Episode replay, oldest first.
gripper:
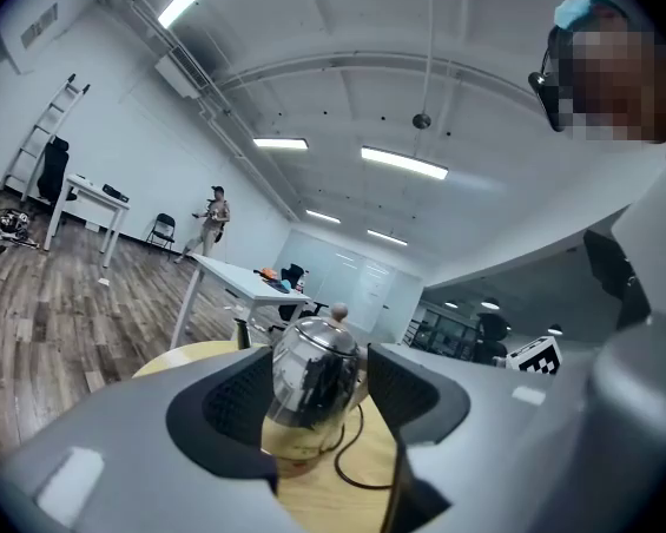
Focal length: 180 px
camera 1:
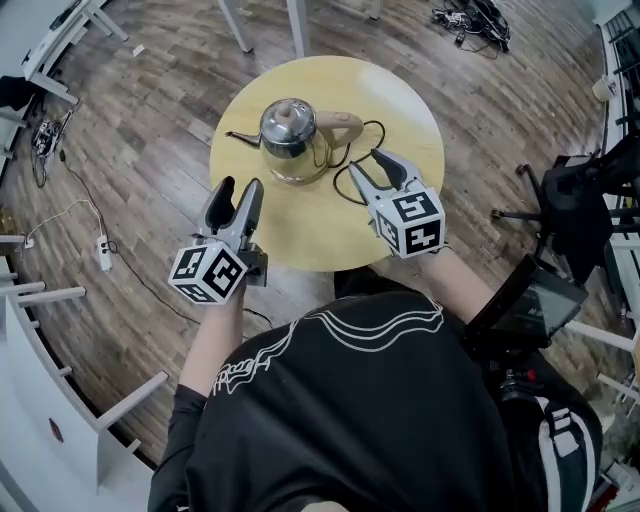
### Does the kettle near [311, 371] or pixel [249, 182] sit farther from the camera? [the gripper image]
pixel [249, 182]

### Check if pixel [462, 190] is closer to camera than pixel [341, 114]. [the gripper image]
No.

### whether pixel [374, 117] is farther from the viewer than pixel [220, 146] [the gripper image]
No.

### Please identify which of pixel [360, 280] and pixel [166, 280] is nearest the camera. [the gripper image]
pixel [166, 280]

